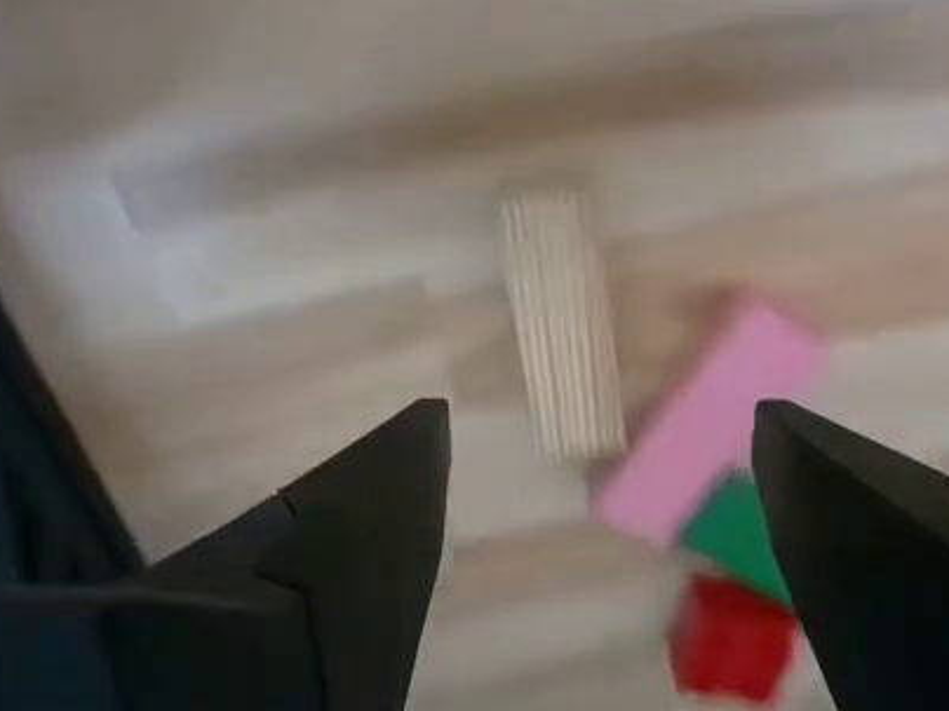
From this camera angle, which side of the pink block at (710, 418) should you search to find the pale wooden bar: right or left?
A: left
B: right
A: left

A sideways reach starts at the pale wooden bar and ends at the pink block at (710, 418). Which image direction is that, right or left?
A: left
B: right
B: right

